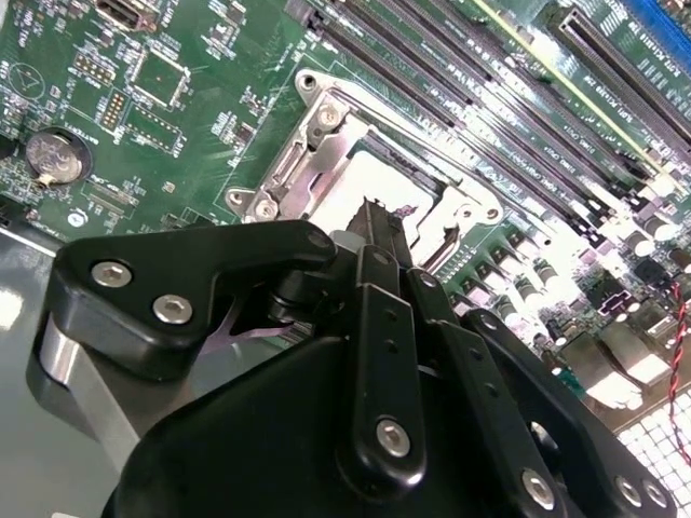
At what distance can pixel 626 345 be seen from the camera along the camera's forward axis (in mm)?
205

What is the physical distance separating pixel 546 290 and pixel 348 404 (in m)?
0.163

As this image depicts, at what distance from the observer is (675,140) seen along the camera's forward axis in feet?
0.542

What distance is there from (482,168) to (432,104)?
34mm

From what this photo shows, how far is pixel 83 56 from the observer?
5.92 inches

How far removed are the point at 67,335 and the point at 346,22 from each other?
127 millimetres

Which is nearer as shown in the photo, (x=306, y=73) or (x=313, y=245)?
(x=313, y=245)

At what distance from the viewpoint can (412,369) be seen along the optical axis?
79 mm

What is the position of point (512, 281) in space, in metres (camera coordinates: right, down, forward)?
(0.080, 0.012, 0.203)

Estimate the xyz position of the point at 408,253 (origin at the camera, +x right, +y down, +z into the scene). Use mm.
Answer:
(21, -1, 137)

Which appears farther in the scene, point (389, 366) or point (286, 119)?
point (286, 119)

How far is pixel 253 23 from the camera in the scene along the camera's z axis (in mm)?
146

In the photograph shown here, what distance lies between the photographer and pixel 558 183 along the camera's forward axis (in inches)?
6.90

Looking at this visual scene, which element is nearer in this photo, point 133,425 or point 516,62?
point 133,425

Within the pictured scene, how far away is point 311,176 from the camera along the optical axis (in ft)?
0.550

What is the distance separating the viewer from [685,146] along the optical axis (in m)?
0.161

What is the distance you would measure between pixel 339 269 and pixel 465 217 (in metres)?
0.088

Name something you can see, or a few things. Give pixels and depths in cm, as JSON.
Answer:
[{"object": "bright chip", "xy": [373, 183], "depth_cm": 16.9}, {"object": "cover", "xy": [308, 162], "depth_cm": 16.5}]
